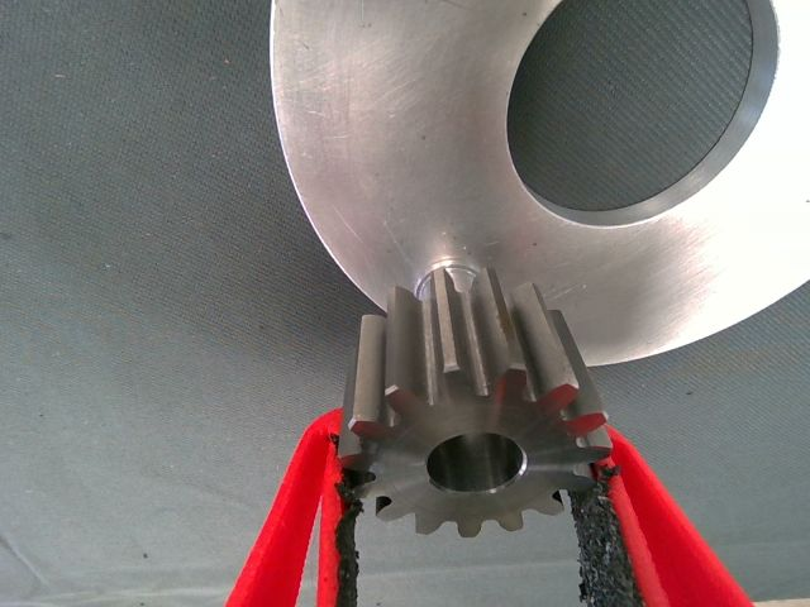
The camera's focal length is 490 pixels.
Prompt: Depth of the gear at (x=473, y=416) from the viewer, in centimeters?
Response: 6.9 centimeters from the camera.

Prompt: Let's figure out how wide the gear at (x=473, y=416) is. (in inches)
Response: Probably around 1.6 inches.

